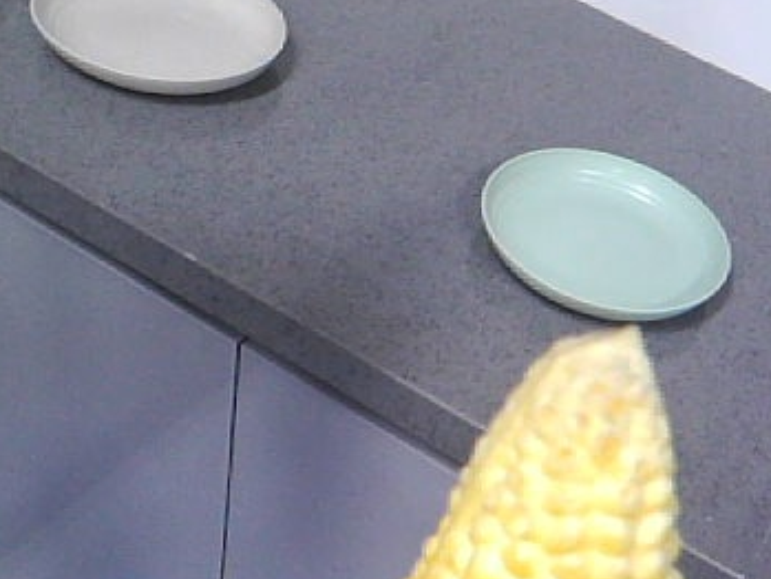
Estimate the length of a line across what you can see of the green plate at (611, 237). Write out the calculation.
Actual size ~ 19.6 cm
Opposite edges: (484, 187), (724, 283)
Size in pixels = sqrt((724 - 484)**2 + (283 - 187)**2) = 258 px
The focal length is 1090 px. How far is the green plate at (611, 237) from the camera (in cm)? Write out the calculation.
Distance from the camera = focal length * actual size / size in pixels = 1090 * 19.6 / 258 = 82.8 cm
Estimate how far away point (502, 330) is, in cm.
76.0
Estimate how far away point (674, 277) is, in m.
0.836
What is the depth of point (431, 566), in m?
0.119
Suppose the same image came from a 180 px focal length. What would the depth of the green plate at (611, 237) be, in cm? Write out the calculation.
Distance from the camera = focal length * actual size / size in pixels = 180 * 19.6 / 258 = 13.7 cm
